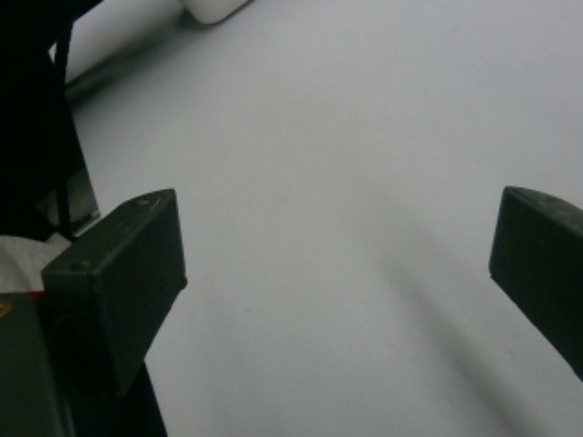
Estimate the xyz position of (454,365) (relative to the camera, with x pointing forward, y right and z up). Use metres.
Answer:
(0.139, 0.058, -0.053)

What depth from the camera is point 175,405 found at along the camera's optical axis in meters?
0.175

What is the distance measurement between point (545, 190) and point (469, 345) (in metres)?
0.073

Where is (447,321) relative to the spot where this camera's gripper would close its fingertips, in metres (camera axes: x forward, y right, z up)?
(0.036, 0.045, -0.033)

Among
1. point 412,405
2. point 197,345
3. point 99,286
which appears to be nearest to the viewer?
point 99,286

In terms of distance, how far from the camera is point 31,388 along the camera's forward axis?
5.1 cm

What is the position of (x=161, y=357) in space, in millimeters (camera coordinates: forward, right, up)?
(191, -62, -67)

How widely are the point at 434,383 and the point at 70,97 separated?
0.400 metres

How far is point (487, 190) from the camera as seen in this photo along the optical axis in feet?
0.555

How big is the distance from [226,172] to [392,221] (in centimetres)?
11.1

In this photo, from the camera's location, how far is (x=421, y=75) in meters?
0.221

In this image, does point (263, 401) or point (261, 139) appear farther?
point (261, 139)

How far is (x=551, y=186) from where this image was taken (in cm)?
15.8

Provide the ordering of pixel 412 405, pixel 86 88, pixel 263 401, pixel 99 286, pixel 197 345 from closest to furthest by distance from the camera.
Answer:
pixel 99 286
pixel 412 405
pixel 263 401
pixel 197 345
pixel 86 88

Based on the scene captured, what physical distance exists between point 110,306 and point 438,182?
15.2 cm

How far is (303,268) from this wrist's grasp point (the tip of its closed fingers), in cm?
7.6

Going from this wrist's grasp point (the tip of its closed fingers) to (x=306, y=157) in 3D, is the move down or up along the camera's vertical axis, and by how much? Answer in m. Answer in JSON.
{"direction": "up", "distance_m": 0.041}

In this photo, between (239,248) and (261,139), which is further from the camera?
(261,139)

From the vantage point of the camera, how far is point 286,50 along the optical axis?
0.287 metres

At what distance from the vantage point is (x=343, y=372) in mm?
153

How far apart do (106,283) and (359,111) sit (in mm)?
186

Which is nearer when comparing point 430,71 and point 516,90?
point 516,90

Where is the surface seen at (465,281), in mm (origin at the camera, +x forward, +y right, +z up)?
(152, 68, -25)

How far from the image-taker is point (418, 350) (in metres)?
0.146

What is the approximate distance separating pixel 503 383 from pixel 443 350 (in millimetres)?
22

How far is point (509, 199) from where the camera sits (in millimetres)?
91

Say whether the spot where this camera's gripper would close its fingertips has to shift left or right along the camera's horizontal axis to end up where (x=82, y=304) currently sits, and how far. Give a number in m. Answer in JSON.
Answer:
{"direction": "left", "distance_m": 0.049}
